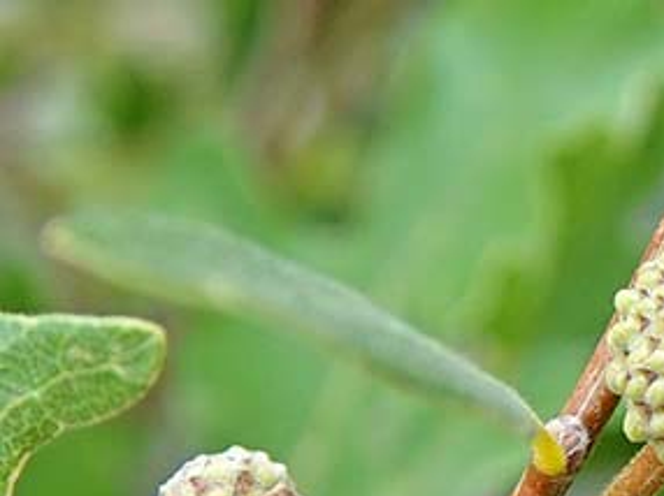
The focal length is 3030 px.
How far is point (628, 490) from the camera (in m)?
0.153
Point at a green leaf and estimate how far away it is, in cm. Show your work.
Position in the image: (272, 300)
Edges: (54, 221), (537, 420)
Apparent size = sqrt((537 - 54)^2 + (420 - 221)^2) = 522 px
Actual size ≈ 2.4 cm
Distance = focal length * actual size / apparent size = 3030 * 2.4 / 522 = 13.9 cm
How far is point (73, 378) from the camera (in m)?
0.160
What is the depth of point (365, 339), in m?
0.138
